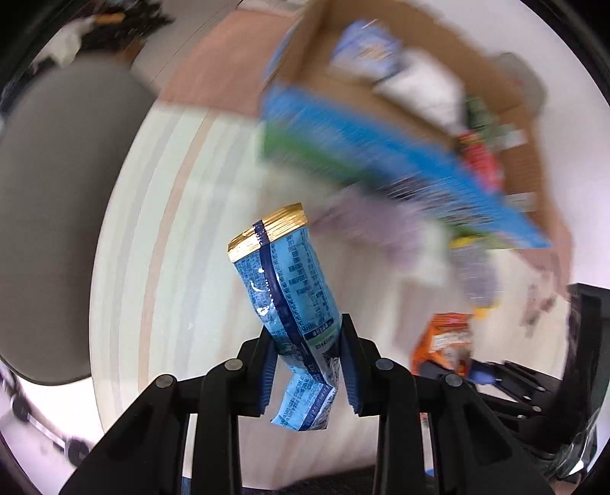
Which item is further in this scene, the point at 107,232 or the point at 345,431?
the point at 345,431

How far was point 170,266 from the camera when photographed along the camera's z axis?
7.80 inches

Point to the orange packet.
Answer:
(445, 343)

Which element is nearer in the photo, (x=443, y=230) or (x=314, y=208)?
(x=314, y=208)

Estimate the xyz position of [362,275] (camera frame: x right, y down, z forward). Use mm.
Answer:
(58, 18, 242)

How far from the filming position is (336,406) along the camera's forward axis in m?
0.233

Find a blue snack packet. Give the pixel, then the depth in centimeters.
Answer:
(290,289), 8.7 centimeters

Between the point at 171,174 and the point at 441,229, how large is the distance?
32.5cm

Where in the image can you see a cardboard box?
(526, 159)

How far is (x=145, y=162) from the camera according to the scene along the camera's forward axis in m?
0.191

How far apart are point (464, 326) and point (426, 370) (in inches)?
3.15

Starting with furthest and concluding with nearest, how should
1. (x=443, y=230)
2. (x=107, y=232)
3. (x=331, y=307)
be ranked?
(x=443, y=230) > (x=107, y=232) > (x=331, y=307)

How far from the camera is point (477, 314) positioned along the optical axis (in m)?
0.289

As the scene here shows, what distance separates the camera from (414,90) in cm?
21.2

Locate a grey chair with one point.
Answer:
(57, 209)

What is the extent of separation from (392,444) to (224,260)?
0.202 meters

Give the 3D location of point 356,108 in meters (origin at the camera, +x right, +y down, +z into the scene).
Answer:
(0.060, -0.181, 0.237)

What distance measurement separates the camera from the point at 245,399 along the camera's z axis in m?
0.062

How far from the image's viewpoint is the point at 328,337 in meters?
0.096

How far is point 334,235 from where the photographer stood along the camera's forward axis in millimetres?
236

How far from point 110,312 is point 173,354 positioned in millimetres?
85
